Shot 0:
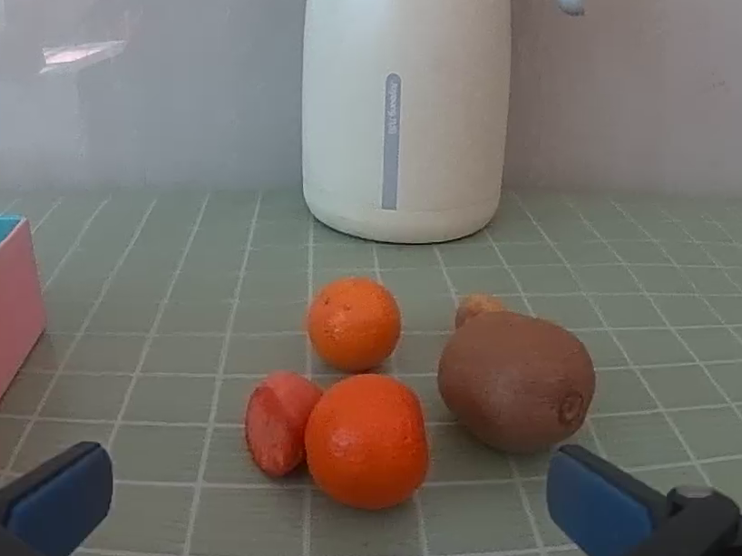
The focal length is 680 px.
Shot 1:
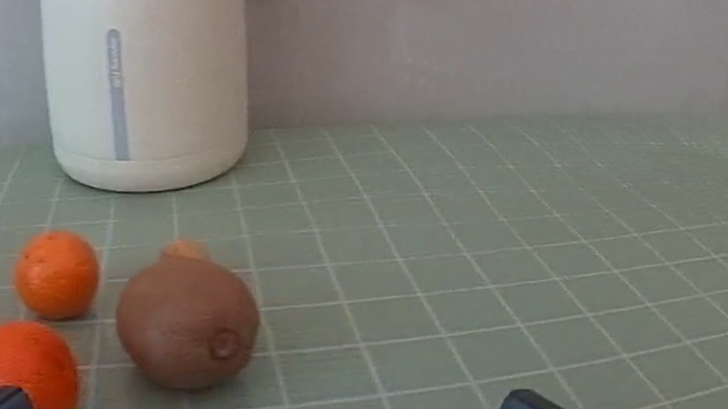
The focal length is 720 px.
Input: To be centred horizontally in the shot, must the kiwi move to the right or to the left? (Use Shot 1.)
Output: right
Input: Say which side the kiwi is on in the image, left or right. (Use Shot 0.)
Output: right
